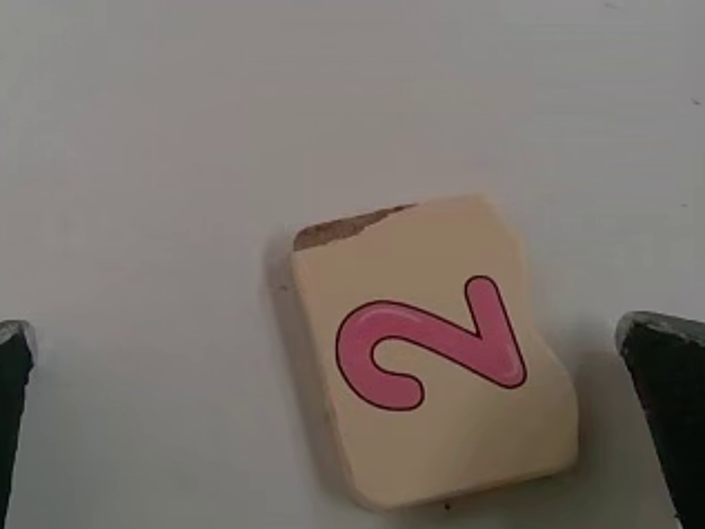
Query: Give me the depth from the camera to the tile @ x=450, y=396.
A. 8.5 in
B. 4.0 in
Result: B. 4.0 in
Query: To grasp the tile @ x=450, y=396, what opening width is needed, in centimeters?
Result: 2.6 cm
